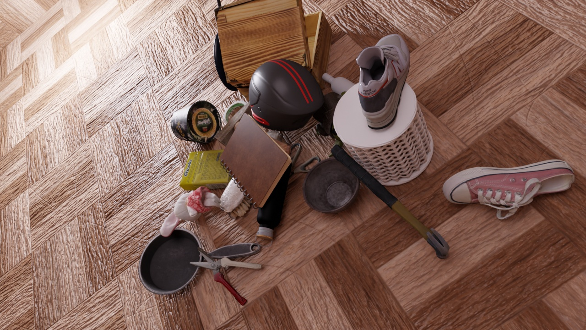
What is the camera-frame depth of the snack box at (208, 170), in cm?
126.8
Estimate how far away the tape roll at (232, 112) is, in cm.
134.8
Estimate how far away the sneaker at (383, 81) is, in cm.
85.9
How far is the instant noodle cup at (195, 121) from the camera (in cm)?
134.2
